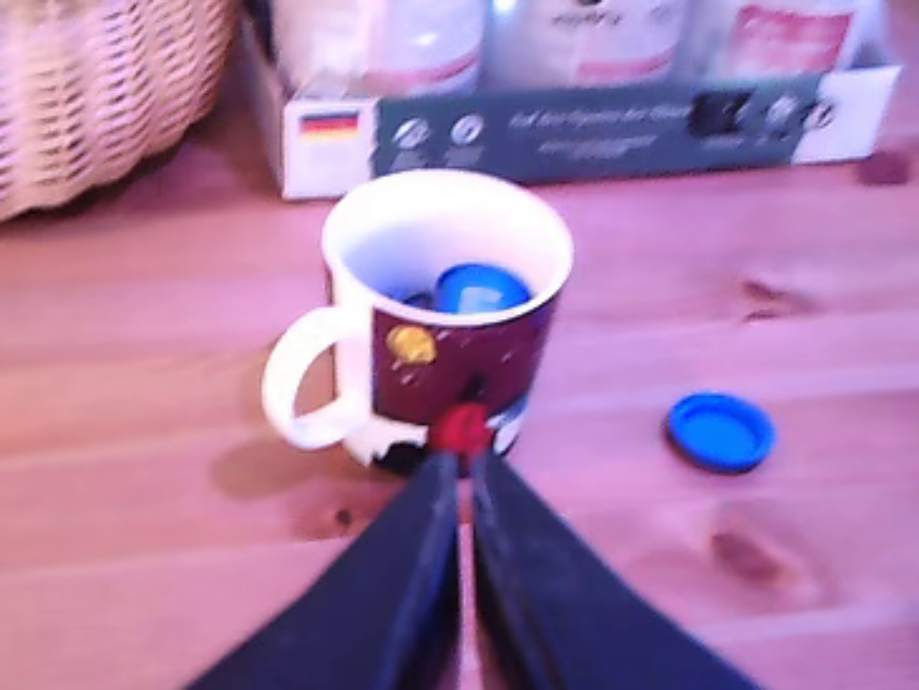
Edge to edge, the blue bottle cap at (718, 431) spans four centimetres.
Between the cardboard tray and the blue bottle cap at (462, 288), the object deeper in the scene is the cardboard tray.
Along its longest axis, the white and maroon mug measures eleven centimetres.
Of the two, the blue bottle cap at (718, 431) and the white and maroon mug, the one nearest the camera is the white and maroon mug.
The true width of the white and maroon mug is seven centimetres.
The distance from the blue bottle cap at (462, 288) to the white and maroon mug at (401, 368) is three centimetres.
